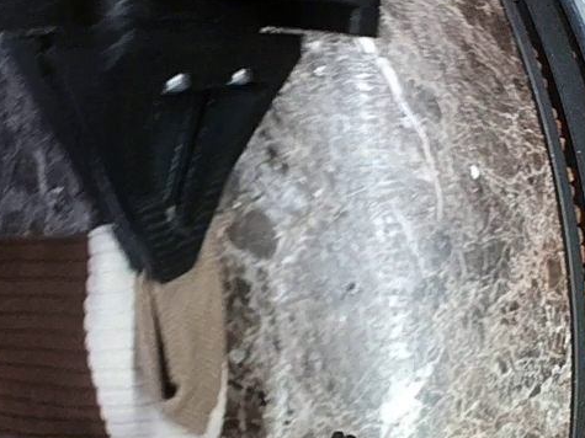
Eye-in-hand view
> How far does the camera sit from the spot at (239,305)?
136 millimeters
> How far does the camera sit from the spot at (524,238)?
153 millimeters
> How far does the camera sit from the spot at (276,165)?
146 millimeters
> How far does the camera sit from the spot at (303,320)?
138 millimeters
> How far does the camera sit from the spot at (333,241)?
143 millimeters
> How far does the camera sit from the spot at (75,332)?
121 millimeters
